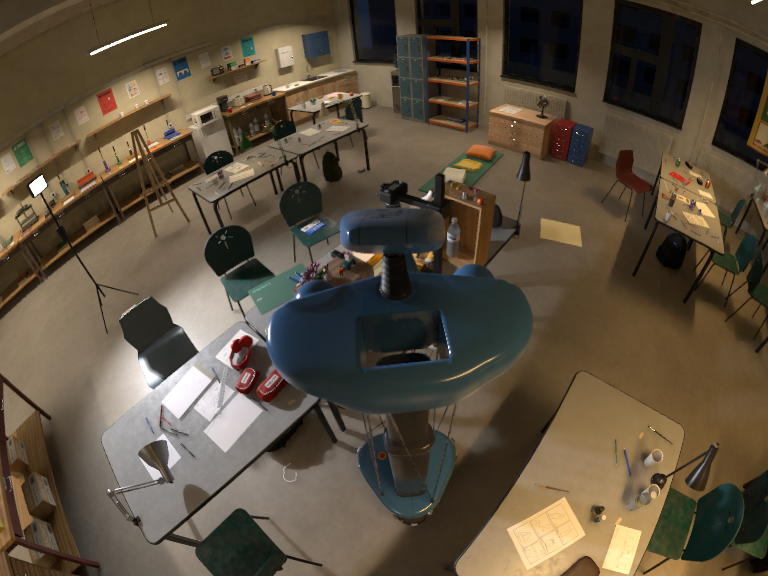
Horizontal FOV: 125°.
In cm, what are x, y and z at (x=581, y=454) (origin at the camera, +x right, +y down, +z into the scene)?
(91.2, 76.9, 131.9)

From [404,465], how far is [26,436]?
3.669m

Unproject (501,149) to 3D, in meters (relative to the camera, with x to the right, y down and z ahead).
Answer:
(1.981, -2.335, 5.386)

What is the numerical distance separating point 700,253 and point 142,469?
5895mm

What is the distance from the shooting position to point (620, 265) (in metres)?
3.217

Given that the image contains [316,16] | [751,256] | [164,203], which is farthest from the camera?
[316,16]

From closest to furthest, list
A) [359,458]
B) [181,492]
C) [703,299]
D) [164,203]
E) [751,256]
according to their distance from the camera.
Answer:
[181,492]
[359,458]
[751,256]
[703,299]
[164,203]

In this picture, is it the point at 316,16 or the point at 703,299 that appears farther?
the point at 316,16

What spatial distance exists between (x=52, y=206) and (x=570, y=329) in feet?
24.555

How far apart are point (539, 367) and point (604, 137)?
452.1 cm

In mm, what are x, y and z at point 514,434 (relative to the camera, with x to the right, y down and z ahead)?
(890, 999, 2142)

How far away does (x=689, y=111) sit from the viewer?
3.392 metres

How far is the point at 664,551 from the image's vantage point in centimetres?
104.4

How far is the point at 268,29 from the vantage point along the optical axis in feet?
18.778

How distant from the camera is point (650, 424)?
1.341 m

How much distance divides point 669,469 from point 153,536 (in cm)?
250.7

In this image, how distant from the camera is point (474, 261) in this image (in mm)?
2143

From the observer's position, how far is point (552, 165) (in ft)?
16.157

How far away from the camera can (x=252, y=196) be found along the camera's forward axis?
4467mm

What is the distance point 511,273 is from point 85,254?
6.289 m

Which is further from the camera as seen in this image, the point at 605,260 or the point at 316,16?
the point at 316,16

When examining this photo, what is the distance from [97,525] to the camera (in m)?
1.622

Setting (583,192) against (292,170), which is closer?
(583,192)
